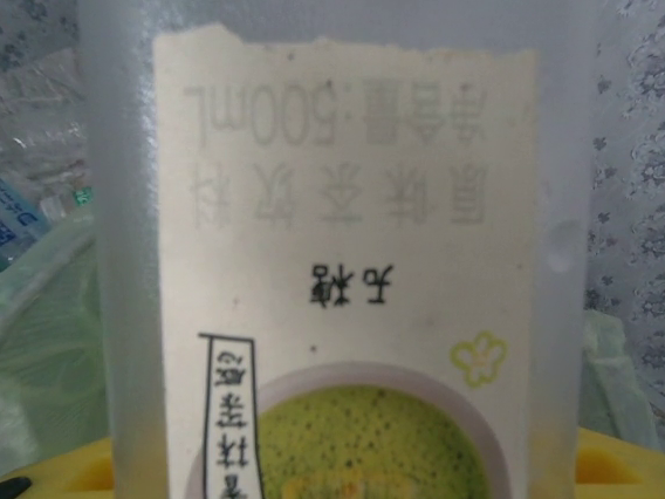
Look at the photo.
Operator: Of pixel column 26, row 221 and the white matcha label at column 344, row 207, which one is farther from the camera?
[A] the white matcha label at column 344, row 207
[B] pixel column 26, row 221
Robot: [B]
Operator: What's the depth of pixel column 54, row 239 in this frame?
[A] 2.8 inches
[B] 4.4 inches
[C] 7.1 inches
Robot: [C]
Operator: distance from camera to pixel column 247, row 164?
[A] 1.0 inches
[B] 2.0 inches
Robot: [B]
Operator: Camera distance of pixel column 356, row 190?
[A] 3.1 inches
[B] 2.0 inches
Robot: [B]
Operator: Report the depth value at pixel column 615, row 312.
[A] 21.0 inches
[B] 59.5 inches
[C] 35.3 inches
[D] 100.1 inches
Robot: [A]
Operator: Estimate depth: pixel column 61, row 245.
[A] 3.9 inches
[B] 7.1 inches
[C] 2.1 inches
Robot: [B]
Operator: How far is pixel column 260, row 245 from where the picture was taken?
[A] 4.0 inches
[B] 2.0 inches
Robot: [B]
